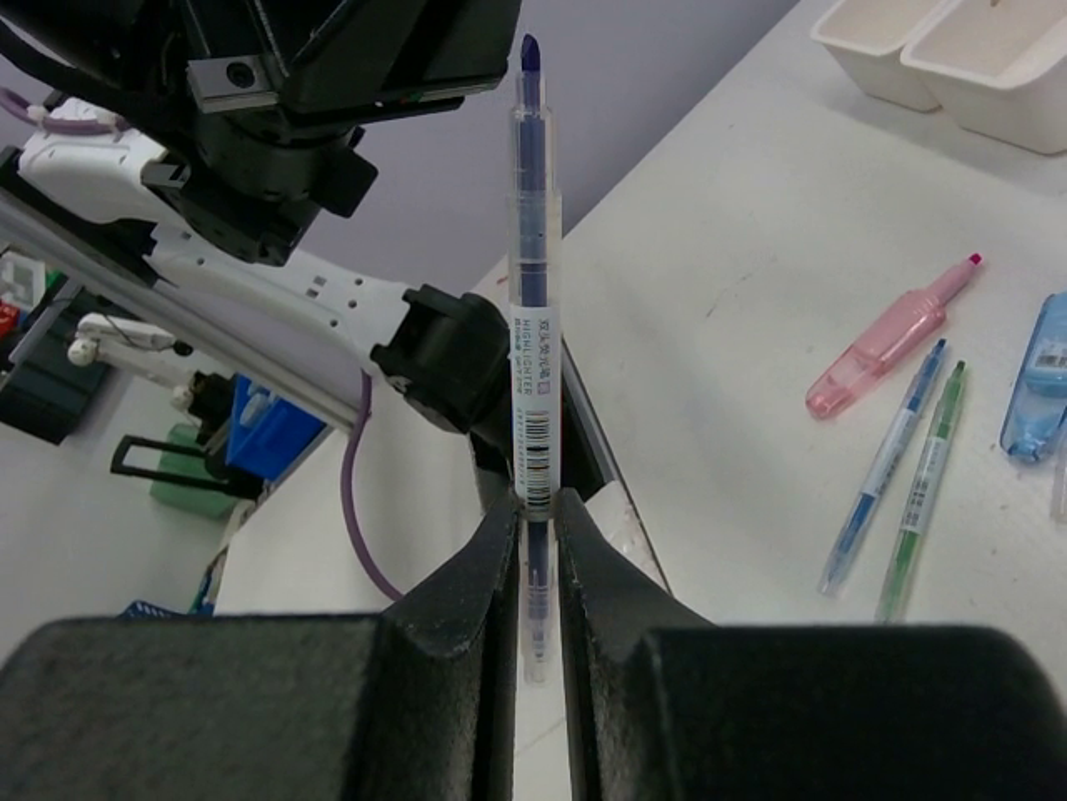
**Actual length of the pink highlighter at x=917, y=316, please.
1: 20 centimeters 2: 12 centimeters 3: 4 centimeters 4: 7 centimeters**
2

**Tell me the distance from the camera to the blue pen at x=906, y=421.
1: 32 centimeters 2: 23 centimeters 3: 11 centimeters 4: 16 centimeters**
1

**Camera-to-green pen at x=942, y=426 range?
1: 19 centimeters 2: 31 centimeters 3: 50 centimeters 4: 80 centimeters**
2

**Tell me if the pink highlighter at x=917, y=316 is wider than 1 centimeter.
1: Yes 2: No**
1

